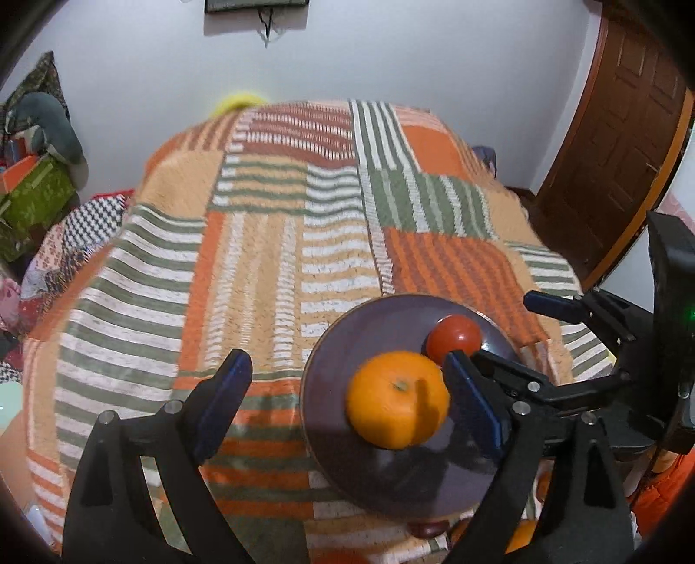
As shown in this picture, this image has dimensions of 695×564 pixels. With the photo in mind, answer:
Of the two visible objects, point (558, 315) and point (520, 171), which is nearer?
point (558, 315)

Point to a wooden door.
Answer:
(617, 130)

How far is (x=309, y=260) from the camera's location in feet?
0.90

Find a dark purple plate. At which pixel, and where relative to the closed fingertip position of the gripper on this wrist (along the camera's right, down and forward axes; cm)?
(348, 343), offset (0.0, 1.5, 7.7)

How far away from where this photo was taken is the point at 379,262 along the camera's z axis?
280 mm

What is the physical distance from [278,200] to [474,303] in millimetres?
259

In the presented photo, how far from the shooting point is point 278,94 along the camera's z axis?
0.92 meters

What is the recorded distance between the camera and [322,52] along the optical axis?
0.81 metres

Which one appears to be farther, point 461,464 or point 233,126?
point 233,126

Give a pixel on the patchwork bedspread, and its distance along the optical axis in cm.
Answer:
(269,243), 27.7 cm

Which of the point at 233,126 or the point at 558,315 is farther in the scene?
the point at 233,126

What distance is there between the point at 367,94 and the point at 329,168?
3.127 feet

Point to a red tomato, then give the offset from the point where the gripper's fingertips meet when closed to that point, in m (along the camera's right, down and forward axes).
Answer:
(454, 334), offset (0.082, 0.008, 0.062)

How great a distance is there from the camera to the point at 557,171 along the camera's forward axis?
4.805 feet

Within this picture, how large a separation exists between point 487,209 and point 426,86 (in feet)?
3.48

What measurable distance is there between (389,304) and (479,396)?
0.16m

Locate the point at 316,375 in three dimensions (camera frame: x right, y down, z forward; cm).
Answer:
(-2.4, 7.0, 18.6)

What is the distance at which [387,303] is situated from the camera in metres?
0.23

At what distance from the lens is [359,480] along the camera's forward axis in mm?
142

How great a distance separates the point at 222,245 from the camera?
0.27 meters

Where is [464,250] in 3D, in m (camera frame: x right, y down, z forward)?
(0.152, -0.039, 0.325)
